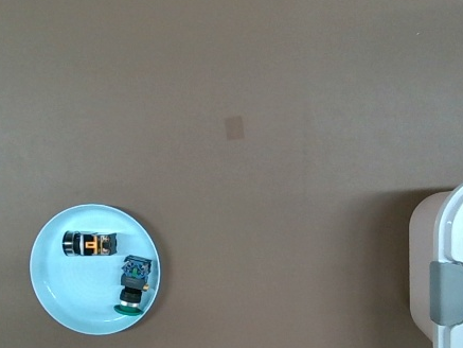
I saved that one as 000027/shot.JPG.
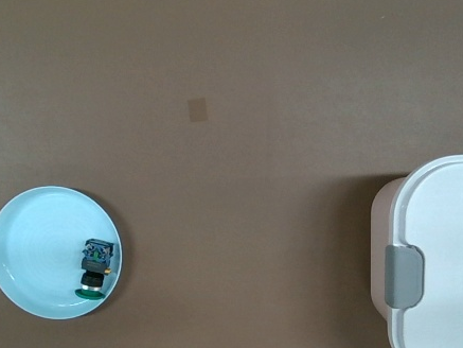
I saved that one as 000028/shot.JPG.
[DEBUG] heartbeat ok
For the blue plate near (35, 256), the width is 18.6 centimeters.
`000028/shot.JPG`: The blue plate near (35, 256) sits 57.3 centimeters from the camera.
